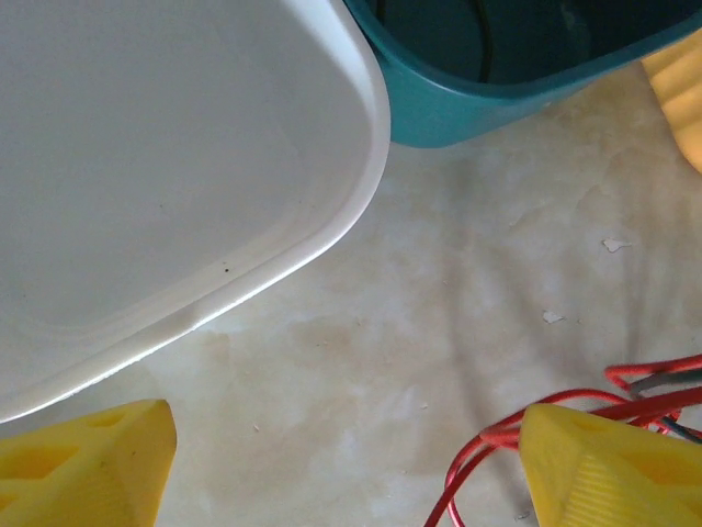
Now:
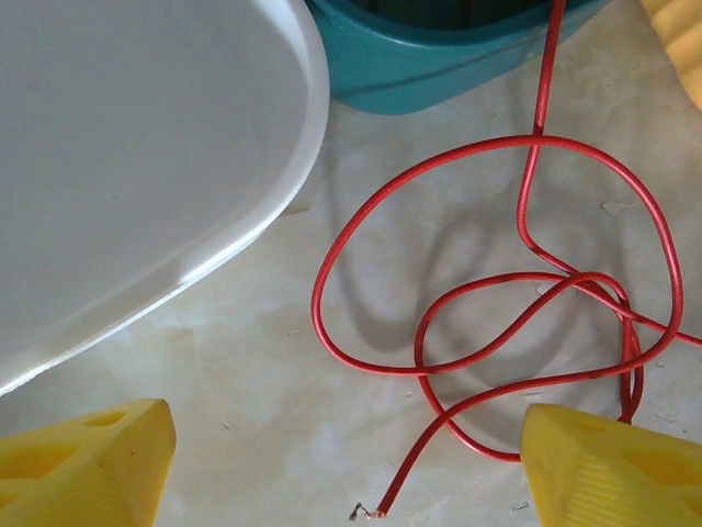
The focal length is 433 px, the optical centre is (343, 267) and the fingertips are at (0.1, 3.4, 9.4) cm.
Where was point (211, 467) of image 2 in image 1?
[239, 467]
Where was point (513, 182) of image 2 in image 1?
[526, 216]
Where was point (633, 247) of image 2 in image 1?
[628, 282]
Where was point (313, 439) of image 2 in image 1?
[335, 445]
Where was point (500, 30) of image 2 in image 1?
[535, 88]
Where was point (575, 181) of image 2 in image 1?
[580, 218]
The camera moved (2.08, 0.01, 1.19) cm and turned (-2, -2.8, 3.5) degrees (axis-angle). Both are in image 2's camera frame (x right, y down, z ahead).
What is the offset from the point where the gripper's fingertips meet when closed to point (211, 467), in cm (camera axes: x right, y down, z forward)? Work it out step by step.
Same point in image 1: (239, 467)
Lens distortion: small
Without the rotation = (239, 467) rotated by (2, 2.8, -3.5) degrees = (274, 452)
Parallax in x = 274 − 211 = 63 px
Pixels from centre = 274 − 343 = -69 px
Depth = (focal length × move right − pixels from centre × move ahead) ÷ parallax = (433 × 2.08 − (-69) × 1.19) ÷ 63 = (900.64 − (-82.11)) ÷ 63 = 982.75 ÷ 63 = 15.6 cm
Right of the camera = (x − centre x) × depth ÷ focal length = (211 − 343) × 15.6 ÷ 433 = -4.8 cm
Down from the camera = (y − centre y) × depth ÷ focal length = (467 − 267) × 15.6 ÷ 433 = 7.2 cm
From the fingertips = (right, down, depth) − fingertips = (-4.8, 7.2, 15.6) − (0.1, 3.4, 9.4) = (-4.9, 3.8, 6.2) cm
Between the fingers? no
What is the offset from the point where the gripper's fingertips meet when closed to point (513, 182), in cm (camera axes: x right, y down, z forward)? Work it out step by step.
Same point in image 1: (526, 216)
Lens distortion: small
Without the rotation = (526, 216) rotated by (2, 2.8, -3.5) degrees = (548, 187)
Parallax in x = 548 − 513 = 35 px
Pixels from centre = 548 − 343 = 205 px
Depth = (focal length × move right − pixels from centre × move ahead) ÷ parallax = (433 × 2.08 − 205 × 1.19) ÷ 35 = (900.64 − 243.95) ÷ 35 = 656.69 ÷ 35 = 18.8 cm
Right of the camera = (x − centre x) × depth ÷ focal length = (513 − 343) × 18.8 ÷ 433 = 7.4 cm
Down from the camera = (y − centre y) × depth ÷ focal length = (182 − 267) × 18.8 ÷ 433 = -3.7 cm
From the fingertips = (right, down, depth) − fingertips = (7.4, -3.7, 18.8) − (0.1, 3.4, 9.4) = (7.3, -7.1, 9.4) cm
Between the fingers? no
